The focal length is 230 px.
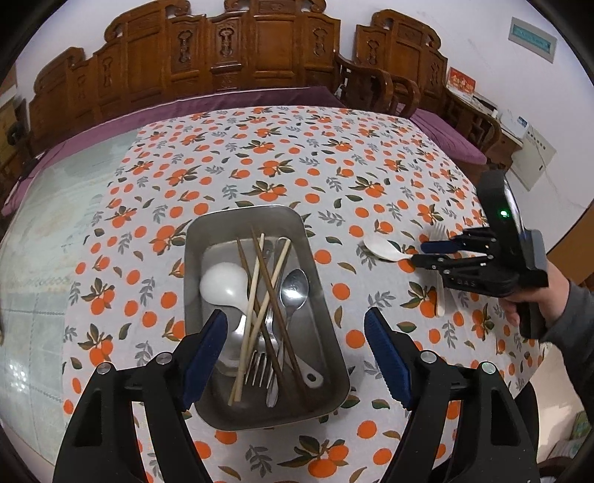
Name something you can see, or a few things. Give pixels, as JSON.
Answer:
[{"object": "red wall sign", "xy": [460, 80]}, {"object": "blue-green plaque", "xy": [533, 37]}]

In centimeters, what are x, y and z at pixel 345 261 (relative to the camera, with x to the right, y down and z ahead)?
(6.0, 1.0, 27.9)

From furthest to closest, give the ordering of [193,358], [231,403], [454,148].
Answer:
[454,148]
[231,403]
[193,358]

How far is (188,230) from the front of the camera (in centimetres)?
21.6

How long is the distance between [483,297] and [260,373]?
337 mm

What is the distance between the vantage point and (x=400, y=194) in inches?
14.47

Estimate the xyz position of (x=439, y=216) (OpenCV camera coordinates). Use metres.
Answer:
(0.256, -0.065, 0.350)

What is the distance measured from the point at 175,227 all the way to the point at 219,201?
74mm

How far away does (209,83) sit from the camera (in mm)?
873

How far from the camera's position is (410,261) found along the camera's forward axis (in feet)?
0.944

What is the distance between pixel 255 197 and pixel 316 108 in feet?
1.375

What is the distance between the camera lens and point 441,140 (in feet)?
2.550

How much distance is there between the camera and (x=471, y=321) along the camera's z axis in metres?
0.242

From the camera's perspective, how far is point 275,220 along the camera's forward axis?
10.27 inches

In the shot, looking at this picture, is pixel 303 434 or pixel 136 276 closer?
pixel 303 434

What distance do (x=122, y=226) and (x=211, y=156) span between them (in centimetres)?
20.5

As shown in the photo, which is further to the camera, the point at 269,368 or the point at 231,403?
the point at 269,368

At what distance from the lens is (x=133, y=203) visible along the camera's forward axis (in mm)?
303
